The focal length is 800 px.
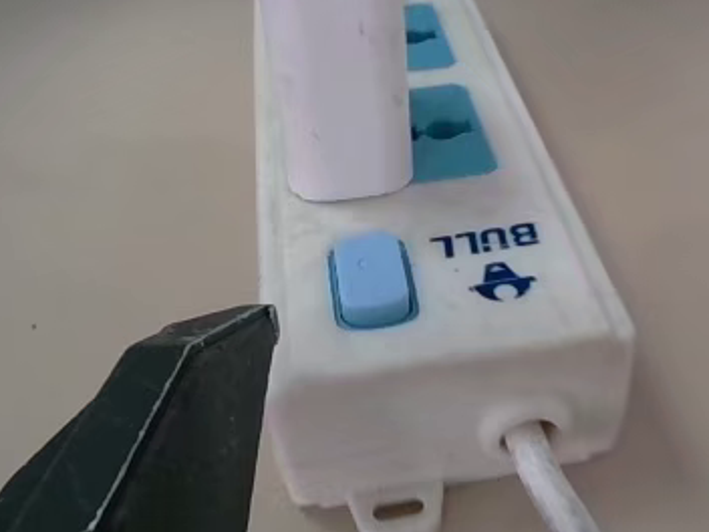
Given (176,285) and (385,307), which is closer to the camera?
(385,307)

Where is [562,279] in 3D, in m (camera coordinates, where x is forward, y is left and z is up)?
(0.130, -0.035, -0.002)

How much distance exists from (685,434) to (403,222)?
0.213 ft

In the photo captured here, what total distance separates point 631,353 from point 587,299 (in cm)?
1.1

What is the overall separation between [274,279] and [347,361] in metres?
0.020

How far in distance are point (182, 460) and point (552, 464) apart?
7.0 cm

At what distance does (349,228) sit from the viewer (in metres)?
0.142

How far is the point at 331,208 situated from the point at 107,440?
0.084m

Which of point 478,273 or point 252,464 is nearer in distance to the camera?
point 252,464

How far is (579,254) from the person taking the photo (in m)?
0.134

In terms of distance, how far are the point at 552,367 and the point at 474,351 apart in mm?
13

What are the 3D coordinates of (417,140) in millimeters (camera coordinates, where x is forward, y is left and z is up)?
(161, -13, 26)

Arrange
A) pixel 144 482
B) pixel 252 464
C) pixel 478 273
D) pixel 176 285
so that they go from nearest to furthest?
pixel 144 482
pixel 252 464
pixel 478 273
pixel 176 285

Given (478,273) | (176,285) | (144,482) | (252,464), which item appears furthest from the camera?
(176,285)

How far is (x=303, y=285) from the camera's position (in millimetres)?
131

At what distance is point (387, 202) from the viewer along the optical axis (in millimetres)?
147

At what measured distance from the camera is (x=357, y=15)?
0.125 m

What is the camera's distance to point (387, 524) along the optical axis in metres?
0.137

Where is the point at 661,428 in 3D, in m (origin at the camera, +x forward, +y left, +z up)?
(0.142, -0.057, -0.030)

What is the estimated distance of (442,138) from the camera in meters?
0.168

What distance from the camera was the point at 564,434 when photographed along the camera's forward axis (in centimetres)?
13.1

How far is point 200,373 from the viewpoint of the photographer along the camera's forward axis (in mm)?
78
